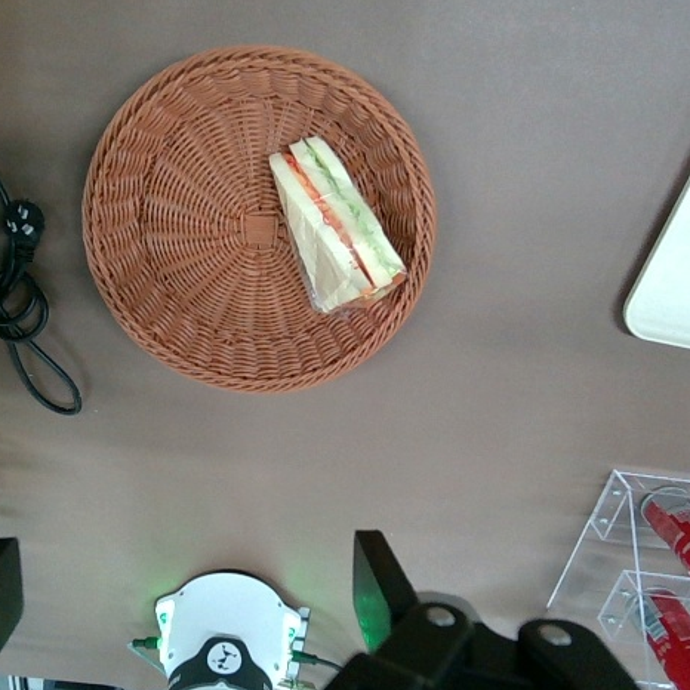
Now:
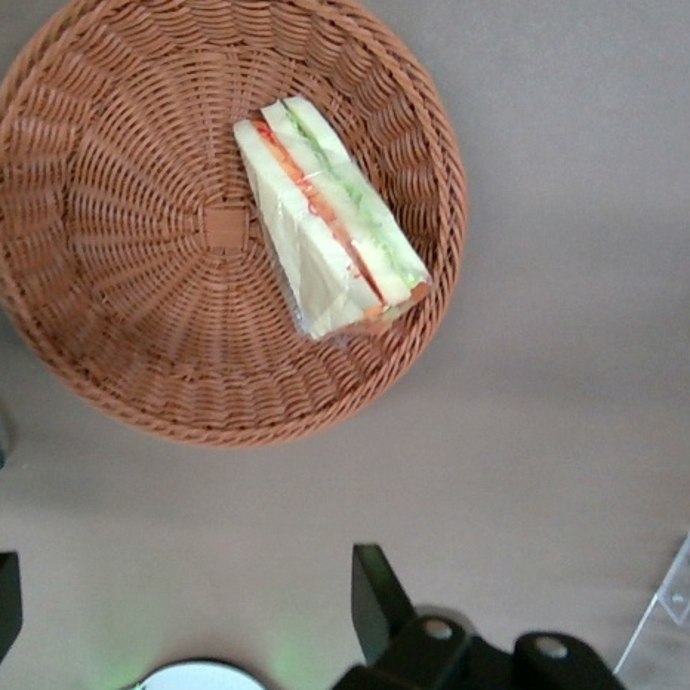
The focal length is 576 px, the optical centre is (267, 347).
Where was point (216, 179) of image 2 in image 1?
[254, 194]
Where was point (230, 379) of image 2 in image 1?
[259, 343]
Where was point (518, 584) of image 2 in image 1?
[481, 510]
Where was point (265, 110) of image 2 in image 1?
[292, 146]
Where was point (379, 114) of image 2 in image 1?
[374, 150]
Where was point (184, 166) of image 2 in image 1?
[231, 184]
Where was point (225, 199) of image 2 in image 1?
[260, 208]
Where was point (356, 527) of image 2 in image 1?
[354, 460]
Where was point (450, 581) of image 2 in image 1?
[427, 507]
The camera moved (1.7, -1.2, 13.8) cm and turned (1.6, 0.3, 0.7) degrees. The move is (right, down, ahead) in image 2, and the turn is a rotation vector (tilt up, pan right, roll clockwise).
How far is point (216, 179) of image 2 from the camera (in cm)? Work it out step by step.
Match in image 1: (254, 194)
Lens distortion: small
Without the rotation = (254, 194) rotated by (-1.6, -0.3, -0.7) degrees = (249, 211)
Shift in x = 249 − 216 = 33 px
Pixels from centre = 249 − 267 = -18 px
Depth = (focal length × move right − pixels from centre × move ahead) / shift = (576 × 1.7 − (-18) × 13.8) / 33 = (979.2 − (-248.4)) / 33 = 1227.6 / 33 = 37.2 cm
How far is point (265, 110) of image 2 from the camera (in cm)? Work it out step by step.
Match in image 1: (292, 146)
Lens distortion: small
Without the rotation = (292, 146) rotated by (-1.6, -0.3, -0.7) degrees = (286, 164)
Shift in y = 164 − 110 = 54 px
Pixels from centre = 164 − 347 = -183 px
Depth = (focal length × move down − pixels from centre × move ahead) / shift = (576 × (-1.2) − (-183) × 13.8) / 54 = (-691.2 − (-2525.4)) / 54 = 1834.2 / 54 = 34.0 cm
